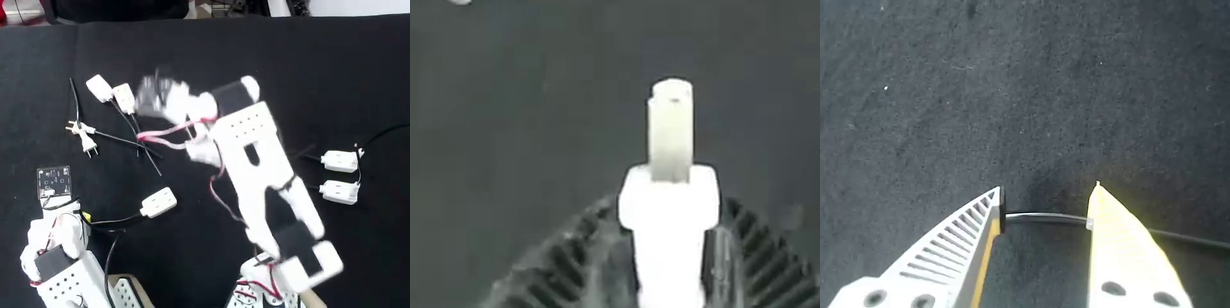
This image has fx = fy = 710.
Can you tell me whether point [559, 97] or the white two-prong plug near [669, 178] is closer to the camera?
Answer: The white two-prong plug near [669, 178].
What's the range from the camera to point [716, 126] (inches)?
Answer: 9.6 inches.
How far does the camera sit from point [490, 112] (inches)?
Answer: 9.5 inches.
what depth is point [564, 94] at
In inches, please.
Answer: 9.4 inches.
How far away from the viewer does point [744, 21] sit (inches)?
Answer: 9.0 inches.
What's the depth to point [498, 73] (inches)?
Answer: 9.3 inches.
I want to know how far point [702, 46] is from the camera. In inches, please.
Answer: 9.1 inches.
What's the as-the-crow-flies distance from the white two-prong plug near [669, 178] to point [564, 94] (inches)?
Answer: 4.9 inches.
